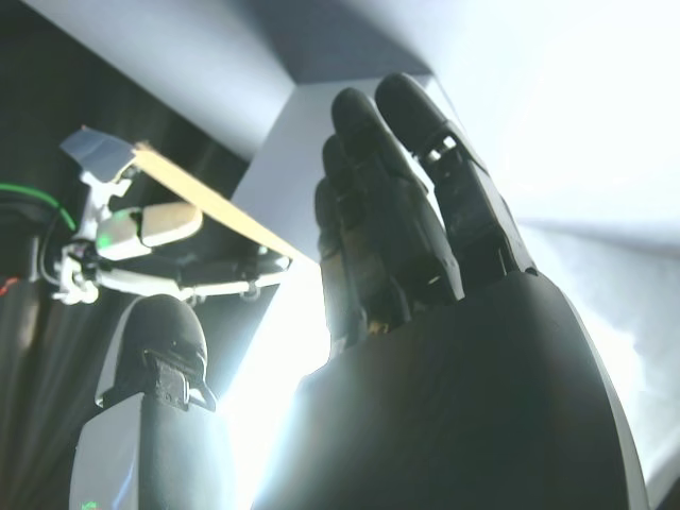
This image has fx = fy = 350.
Please report the distance between the lens and point <636, 402>. Give it in inches. No need to be exact. Say it as you would aloud. Answer: Twelve inches
Which is closer: point <653, 284>, point <14, 424>? Answer: Point <653, 284>
Who's closer to the camera, point <271, 359> or point <201, 154>? Answer: Point <271, 359>
Tell me the distance from the viewpoint to point <174, 142>. Give it in inches. No need to be exact. Say it as you would aloud. Answer: Thirty inches
Tell me how far it is between point <271, 359> and point <91, 310>. Give it in inches. No need to be exact. Say it as you would aloud. Answer: Seventeen inches
Determine whether point <91, 310> is positioned at a distance of less than 12 inches from the camera. Return a boolean. Answer: False
